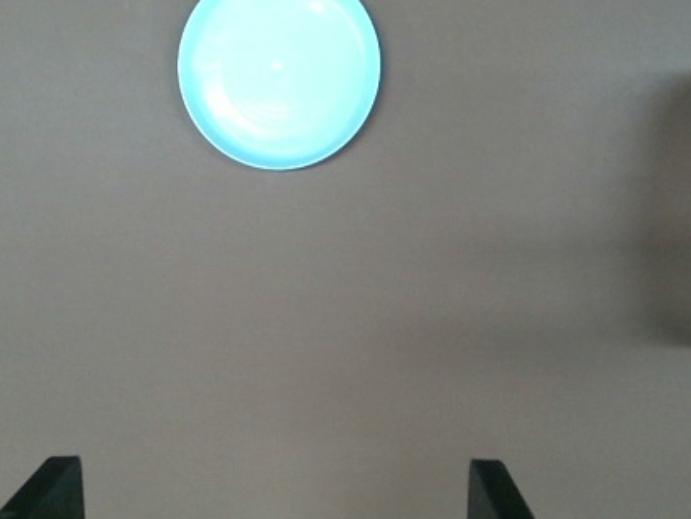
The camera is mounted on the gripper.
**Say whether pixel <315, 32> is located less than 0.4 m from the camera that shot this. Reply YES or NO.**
NO

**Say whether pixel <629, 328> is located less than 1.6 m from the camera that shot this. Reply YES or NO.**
YES

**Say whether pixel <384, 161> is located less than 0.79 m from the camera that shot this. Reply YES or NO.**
YES

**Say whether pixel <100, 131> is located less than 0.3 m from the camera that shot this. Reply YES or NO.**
NO

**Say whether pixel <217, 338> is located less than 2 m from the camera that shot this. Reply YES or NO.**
YES

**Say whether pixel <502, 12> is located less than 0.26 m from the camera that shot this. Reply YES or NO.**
NO

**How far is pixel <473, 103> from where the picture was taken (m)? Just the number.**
0.61

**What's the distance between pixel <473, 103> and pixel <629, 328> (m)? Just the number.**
0.26

